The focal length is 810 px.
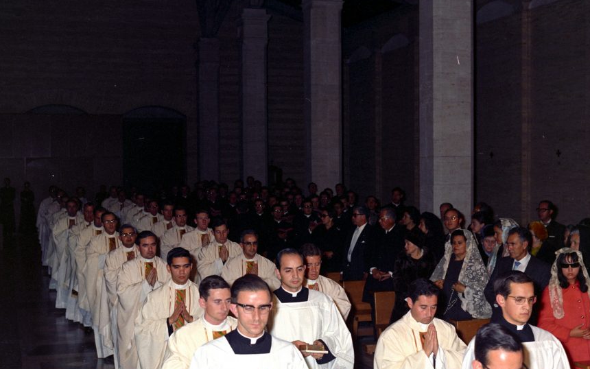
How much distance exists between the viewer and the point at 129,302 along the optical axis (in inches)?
336

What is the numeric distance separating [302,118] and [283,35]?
3025mm

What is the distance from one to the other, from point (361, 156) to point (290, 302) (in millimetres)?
20411

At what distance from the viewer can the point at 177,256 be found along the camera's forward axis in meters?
7.10

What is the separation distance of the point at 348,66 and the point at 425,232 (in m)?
18.1

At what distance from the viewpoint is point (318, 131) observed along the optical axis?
17.1 meters

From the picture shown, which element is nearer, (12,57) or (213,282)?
(213,282)

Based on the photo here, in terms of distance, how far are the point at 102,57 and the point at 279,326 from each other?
2276cm

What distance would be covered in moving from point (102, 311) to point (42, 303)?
4.27 metres

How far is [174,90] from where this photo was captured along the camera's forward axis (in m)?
28.3

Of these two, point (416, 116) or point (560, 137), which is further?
point (416, 116)

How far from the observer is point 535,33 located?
56.0 ft

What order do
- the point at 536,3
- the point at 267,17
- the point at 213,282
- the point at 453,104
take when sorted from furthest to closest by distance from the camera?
1. the point at 267,17
2. the point at 536,3
3. the point at 453,104
4. the point at 213,282

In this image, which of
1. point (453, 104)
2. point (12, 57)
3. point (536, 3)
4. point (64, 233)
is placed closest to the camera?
point (453, 104)

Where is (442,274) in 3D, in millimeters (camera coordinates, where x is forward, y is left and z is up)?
(7931, -1434, -879)

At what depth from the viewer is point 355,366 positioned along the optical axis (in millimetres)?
9295

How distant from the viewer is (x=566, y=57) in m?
16.1

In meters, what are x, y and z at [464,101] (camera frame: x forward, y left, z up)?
(11.83, -2.46, 1.21)

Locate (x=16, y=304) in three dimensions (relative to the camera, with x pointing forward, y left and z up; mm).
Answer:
(13786, 4706, -2025)

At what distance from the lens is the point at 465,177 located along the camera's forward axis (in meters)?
11.9

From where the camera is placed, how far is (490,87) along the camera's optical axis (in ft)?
61.5

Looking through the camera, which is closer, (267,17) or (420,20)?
(420,20)

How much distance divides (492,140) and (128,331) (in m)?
12.1
